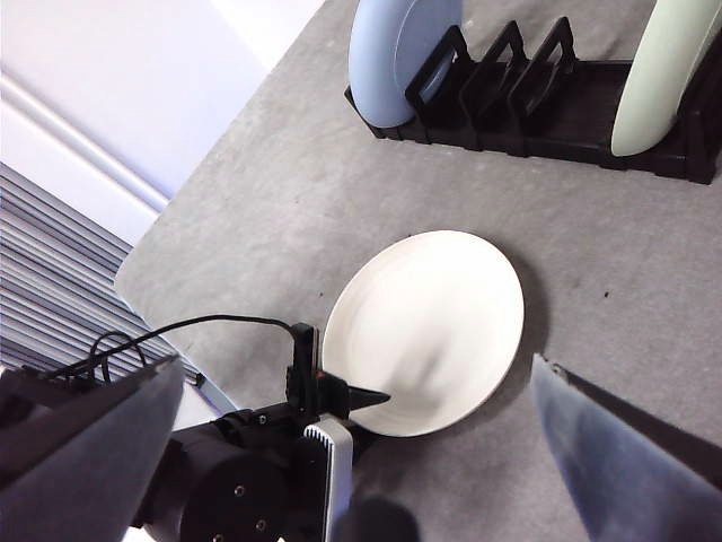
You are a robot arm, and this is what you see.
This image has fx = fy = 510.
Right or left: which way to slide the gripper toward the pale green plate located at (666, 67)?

Right!

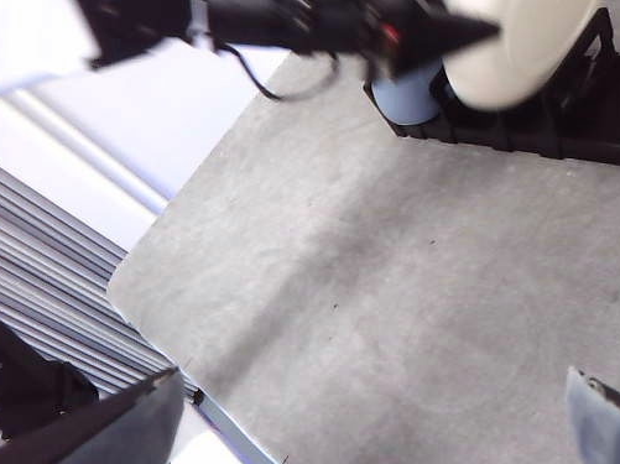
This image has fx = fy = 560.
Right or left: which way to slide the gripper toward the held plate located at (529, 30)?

Right!

